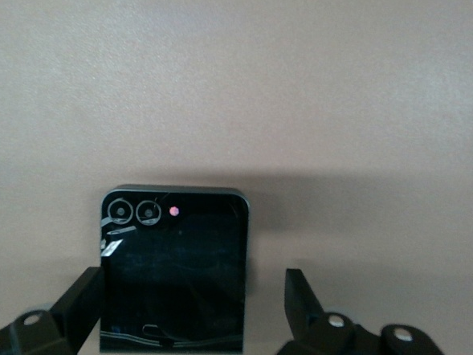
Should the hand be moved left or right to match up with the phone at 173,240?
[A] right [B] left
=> B
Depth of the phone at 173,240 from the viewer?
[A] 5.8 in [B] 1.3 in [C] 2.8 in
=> A
